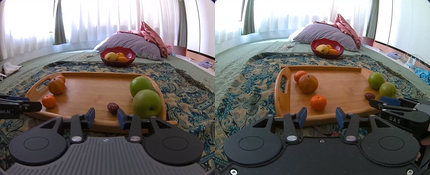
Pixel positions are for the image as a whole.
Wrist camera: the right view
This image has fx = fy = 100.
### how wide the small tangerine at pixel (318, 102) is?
3.5 cm.

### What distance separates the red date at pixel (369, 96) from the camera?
25.5 cm.

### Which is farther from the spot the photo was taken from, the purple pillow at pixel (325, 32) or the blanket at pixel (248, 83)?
The purple pillow.

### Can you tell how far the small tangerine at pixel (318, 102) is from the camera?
20.3 cm.

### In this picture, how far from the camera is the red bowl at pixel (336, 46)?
65.0 cm.

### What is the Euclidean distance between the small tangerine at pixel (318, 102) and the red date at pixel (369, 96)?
15.1 cm.

